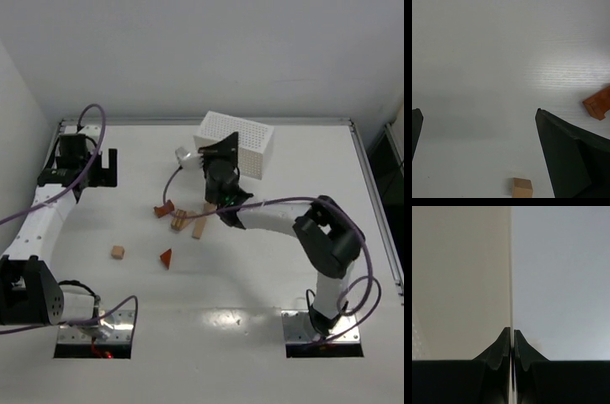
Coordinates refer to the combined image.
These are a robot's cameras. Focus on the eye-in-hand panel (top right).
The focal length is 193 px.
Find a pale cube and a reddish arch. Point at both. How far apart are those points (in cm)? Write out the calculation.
Pale cube: pixel (522, 190), depth ≈ 29.8 cm
Reddish arch: pixel (608, 100), depth ≈ 29.1 cm
Offset in the image plane ≈ 19.2 cm
Depth offset = 29.8 - 29.1 = 0.7 cm
Straight-line distance = sqrt(offset in the image plane^2 + depth offset^2) = sqrt(19.2^2 + 0.7^2) = 19.2 cm
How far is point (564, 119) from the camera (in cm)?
31.3
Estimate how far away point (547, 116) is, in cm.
12.4
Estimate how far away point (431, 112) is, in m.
0.334
